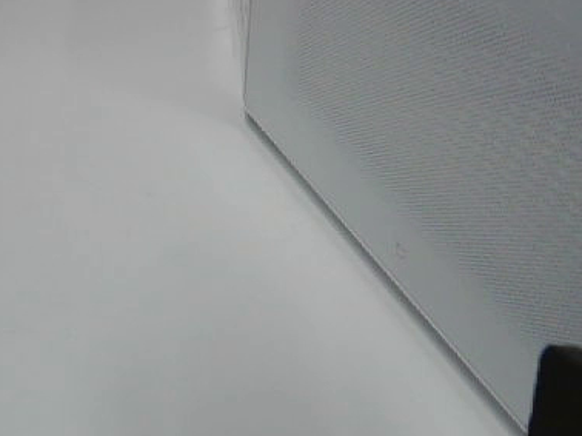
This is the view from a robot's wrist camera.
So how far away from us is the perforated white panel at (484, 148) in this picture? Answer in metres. About 0.338 metres.
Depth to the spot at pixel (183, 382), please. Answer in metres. About 0.393 metres.
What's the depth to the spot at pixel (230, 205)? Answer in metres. About 0.477 metres.
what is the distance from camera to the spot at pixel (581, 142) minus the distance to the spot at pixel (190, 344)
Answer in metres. About -0.117 metres.
